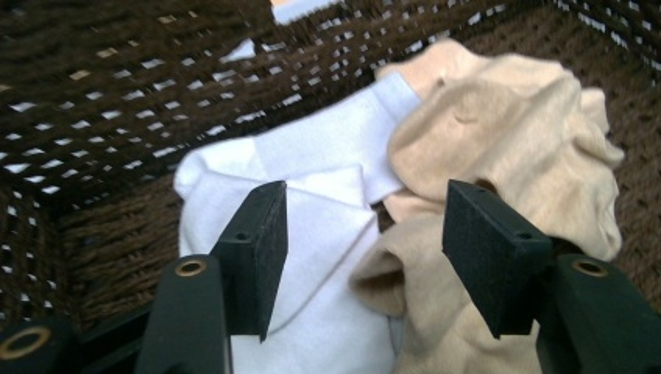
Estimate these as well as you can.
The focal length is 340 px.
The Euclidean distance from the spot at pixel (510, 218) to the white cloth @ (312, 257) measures 9 cm.
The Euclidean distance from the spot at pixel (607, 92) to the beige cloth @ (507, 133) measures 12 cm.
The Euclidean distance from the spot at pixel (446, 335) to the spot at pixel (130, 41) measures 18 cm.
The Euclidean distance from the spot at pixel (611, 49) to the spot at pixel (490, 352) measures 23 cm.
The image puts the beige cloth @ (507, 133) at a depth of 17 cm.
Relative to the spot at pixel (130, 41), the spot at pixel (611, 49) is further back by 10 cm.
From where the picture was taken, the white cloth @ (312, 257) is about 15 cm away.
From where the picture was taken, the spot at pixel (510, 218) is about 8 cm away.
